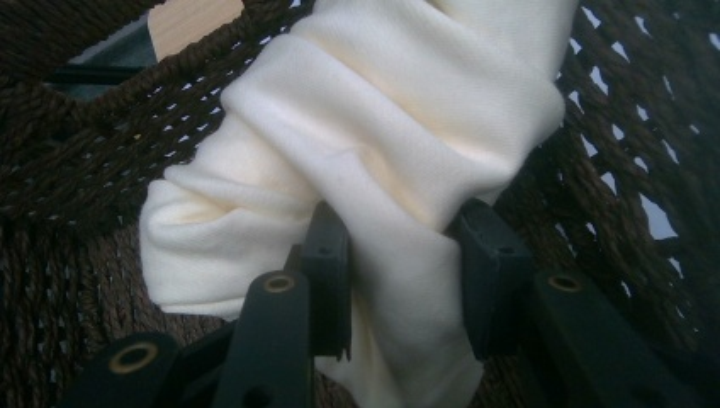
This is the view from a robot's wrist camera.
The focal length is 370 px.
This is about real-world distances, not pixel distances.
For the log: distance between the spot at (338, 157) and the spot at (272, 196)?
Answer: It's about 0.8 inches.
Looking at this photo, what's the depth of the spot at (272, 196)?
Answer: Around 3.7 inches.
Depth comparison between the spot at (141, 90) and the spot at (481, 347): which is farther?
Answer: The farther one is the spot at (141, 90).
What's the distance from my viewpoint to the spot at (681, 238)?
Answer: It's 3.7 inches away.
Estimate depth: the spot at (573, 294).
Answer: The depth is 2.5 inches.
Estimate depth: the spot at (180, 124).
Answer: 7.0 inches, roughly.
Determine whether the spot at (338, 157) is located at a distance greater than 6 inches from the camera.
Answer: No.
